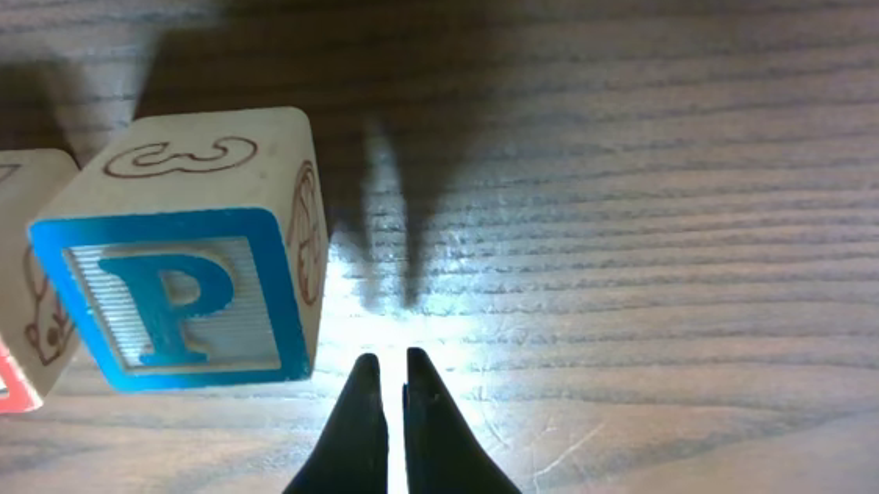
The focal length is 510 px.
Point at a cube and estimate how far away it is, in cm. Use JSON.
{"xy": [177, 238], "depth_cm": 5.9}
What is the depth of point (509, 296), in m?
0.103
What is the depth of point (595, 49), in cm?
7.7
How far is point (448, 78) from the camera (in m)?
0.079
